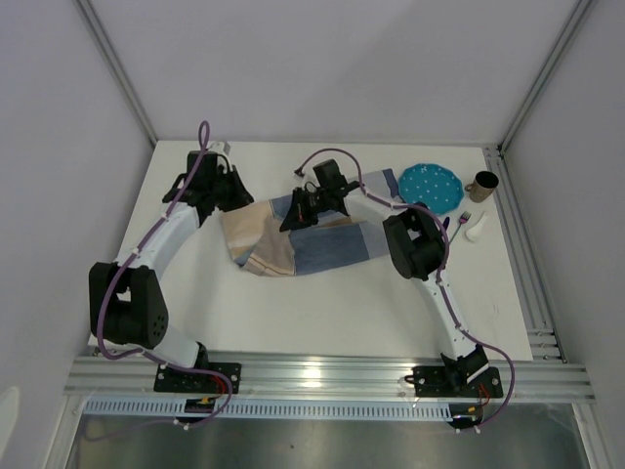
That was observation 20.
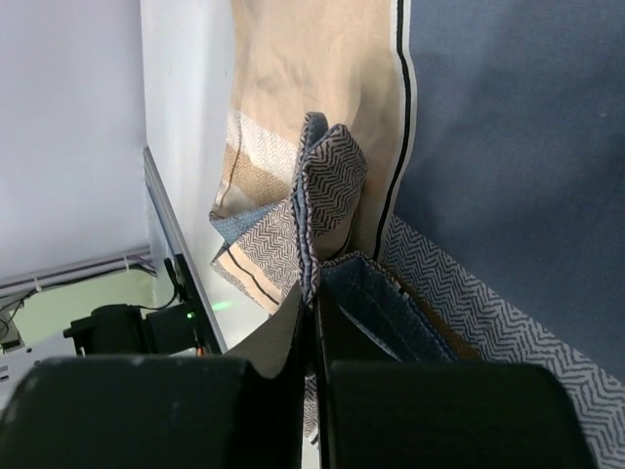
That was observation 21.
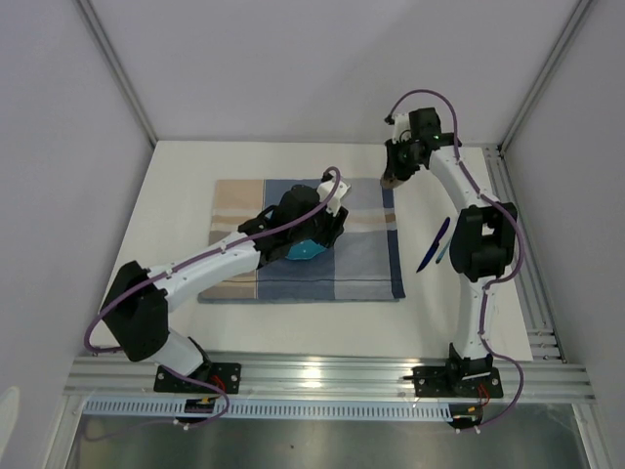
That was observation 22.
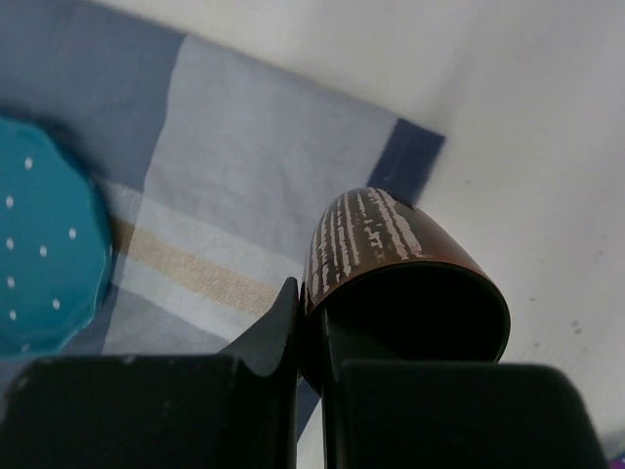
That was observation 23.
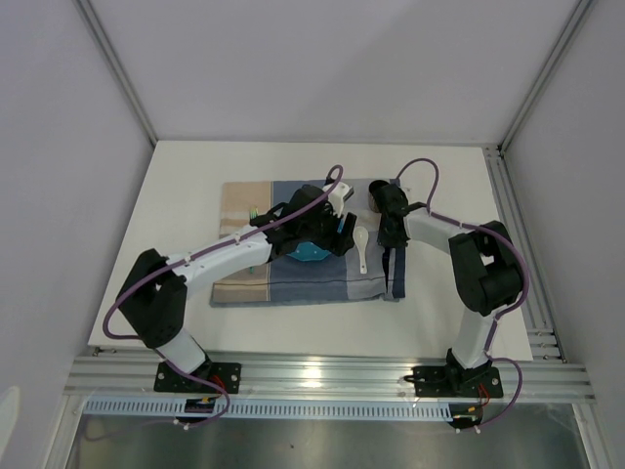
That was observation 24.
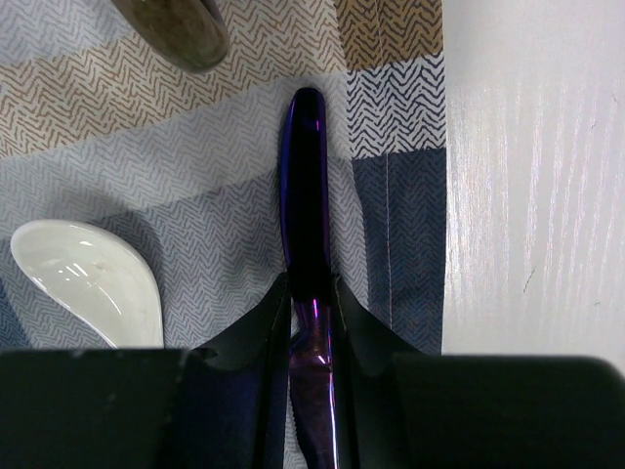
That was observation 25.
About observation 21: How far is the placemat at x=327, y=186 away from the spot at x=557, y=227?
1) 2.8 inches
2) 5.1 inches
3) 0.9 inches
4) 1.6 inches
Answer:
1
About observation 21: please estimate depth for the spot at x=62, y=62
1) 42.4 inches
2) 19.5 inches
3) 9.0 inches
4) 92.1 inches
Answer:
2
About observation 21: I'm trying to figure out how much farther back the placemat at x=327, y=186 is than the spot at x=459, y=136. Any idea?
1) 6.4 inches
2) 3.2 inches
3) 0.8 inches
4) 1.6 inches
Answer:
3
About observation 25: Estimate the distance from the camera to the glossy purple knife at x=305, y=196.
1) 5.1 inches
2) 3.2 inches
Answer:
1
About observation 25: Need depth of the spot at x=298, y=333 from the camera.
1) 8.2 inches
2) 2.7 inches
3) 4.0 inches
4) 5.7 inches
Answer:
4
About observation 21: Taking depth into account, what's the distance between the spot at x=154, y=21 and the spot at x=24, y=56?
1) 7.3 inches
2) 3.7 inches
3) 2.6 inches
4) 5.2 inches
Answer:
1
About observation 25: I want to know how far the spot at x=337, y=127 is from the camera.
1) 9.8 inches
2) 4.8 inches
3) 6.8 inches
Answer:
2
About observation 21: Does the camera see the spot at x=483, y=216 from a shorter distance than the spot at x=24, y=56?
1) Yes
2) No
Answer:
1
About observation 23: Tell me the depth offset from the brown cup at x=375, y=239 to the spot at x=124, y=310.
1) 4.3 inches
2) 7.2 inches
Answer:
2
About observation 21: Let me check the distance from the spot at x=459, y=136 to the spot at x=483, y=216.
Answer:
1.0 inches
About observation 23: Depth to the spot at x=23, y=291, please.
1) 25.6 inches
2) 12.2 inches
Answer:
2
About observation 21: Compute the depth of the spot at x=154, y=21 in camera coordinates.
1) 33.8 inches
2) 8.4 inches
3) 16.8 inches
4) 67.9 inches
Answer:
3
